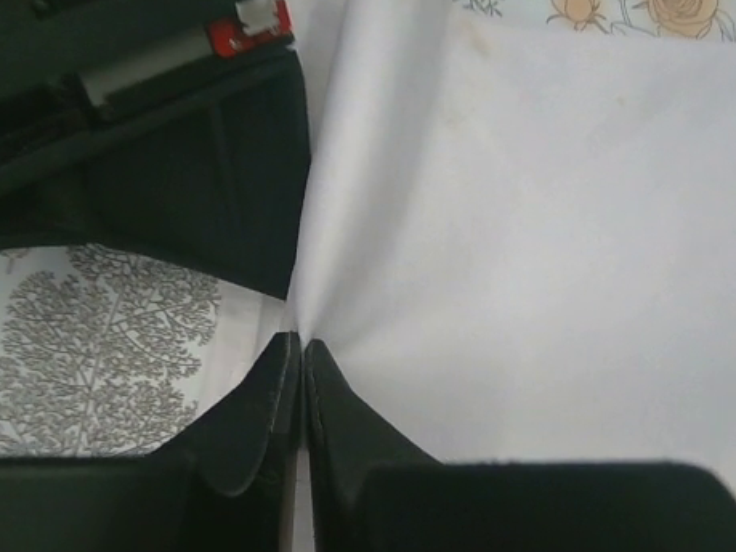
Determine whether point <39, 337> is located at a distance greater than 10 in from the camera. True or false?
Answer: False
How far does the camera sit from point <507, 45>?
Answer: From the viewpoint of this photo, point <507, 45> is 8.5 in away.
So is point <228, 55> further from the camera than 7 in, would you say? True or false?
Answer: False
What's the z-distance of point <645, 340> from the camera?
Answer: Relative to the camera, point <645, 340> sits at a depth of 8.5 in.
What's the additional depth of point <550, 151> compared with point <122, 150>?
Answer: How much farther point <550, 151> is than point <122, 150> from the camera: 3.0 in.
